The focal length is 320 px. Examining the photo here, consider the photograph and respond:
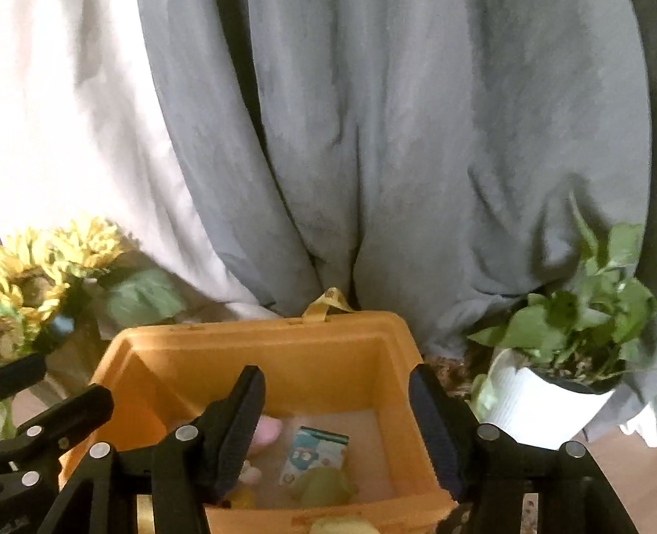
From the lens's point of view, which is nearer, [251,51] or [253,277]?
[251,51]

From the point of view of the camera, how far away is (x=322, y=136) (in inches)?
10.91

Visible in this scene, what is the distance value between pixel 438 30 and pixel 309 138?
15.1 centimetres

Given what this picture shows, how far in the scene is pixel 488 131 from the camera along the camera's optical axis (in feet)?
0.948

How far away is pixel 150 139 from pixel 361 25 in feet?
0.932

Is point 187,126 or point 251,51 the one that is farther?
point 187,126

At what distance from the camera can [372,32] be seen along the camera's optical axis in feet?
0.756

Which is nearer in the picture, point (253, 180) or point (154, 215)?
point (253, 180)

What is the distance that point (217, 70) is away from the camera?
22.2cm

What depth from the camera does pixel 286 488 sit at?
0.776ft

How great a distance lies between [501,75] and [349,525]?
38.8 centimetres

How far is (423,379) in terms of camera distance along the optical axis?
9.5cm

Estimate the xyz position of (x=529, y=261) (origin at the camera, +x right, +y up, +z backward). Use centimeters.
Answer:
(24.6, 1.0, -33.1)

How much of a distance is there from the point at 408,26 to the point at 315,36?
3.43 inches

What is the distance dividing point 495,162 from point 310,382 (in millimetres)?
314

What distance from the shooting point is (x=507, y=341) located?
185 mm

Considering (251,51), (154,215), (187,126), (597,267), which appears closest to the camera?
(597,267)

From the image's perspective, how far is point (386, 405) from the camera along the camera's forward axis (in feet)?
0.939

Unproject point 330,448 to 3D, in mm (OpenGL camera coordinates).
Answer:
(1, -178, -274)

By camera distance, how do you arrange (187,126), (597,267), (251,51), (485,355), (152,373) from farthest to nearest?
(485,355)
(152,373)
(187,126)
(251,51)
(597,267)

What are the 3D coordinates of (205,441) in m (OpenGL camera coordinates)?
(-0.033, -0.046, -0.070)

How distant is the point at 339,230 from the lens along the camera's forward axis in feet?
1.100

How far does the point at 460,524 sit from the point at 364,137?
396 millimetres
